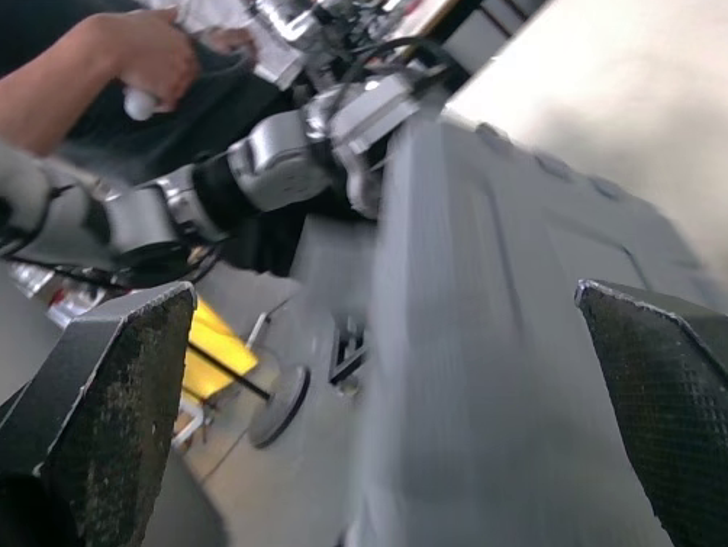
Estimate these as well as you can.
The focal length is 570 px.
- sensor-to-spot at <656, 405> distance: 0.080 m
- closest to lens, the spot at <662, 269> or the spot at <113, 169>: the spot at <662, 269>
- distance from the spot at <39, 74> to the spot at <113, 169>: 0.323 m
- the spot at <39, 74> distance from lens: 0.517 m
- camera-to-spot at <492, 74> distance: 0.669 m
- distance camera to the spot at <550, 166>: 0.257 m
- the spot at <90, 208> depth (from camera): 0.382 m
